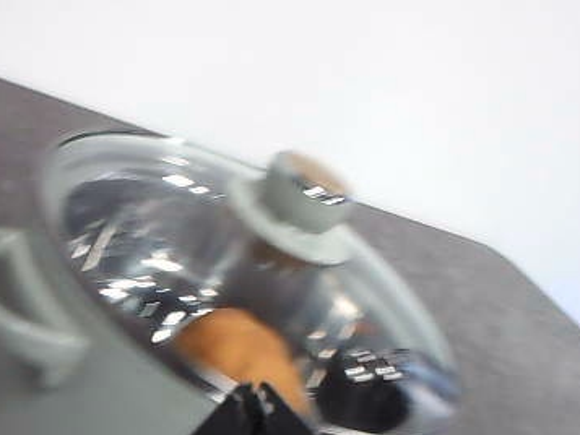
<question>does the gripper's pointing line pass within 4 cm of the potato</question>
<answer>no</answer>
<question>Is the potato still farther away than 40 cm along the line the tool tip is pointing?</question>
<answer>no</answer>
